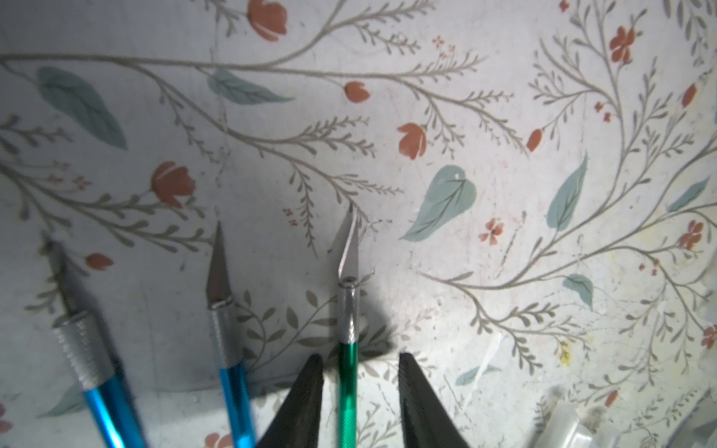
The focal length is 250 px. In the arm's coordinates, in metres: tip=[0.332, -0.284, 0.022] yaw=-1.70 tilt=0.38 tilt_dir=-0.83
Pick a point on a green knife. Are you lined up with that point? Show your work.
Green knife: at (347, 387)
Going straight down, the gripper lands at: (357, 364)
Error right in the picture ≈ -0.004 m
Error up in the picture ≈ -0.009 m
Picture right, in the arm's axes = (cos(yaw), sin(yaw)) = (cos(-1.70), sin(-1.70)) = (-0.129, -0.992)
Picture up, in the arm's axes = (-sin(yaw), cos(yaw)) = (0.992, -0.129)
Move = error right · picture right + error up · picture up = -0.004 · (-0.129, -0.992) + (-0.009) · (0.992, -0.129) = (-0.008, 0.005) m
New position = tip + move = (0.332, -0.284) + (-0.008, 0.005) = (0.324, -0.279) m
Length of the move = √((-0.008)² + 0.005²) = 0.009 m
Lined up (within 0.02 m)? 0.009 < 0.02, so yes
